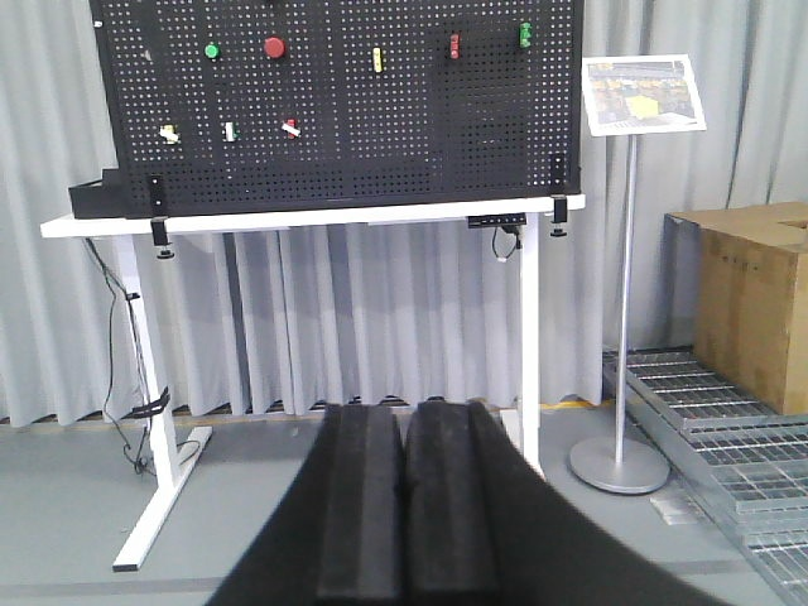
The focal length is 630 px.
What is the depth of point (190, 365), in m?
2.166
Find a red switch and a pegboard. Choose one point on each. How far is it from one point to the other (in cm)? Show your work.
Red switch: at (273, 44), depth: about 124.7 cm
Pegboard: at (475, 125), depth: about 133.1 cm
Gap in the image plane: about 43.2 cm
Depth gap = 133.1 - 124.7 = 8.4 cm
Total distance = sqrt(gap in the image plane^2 + depth gap^2) = sqrt(43.2^2 + 8.4^2) = 44.0 cm
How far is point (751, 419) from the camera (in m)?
1.694
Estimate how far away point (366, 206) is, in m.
1.367
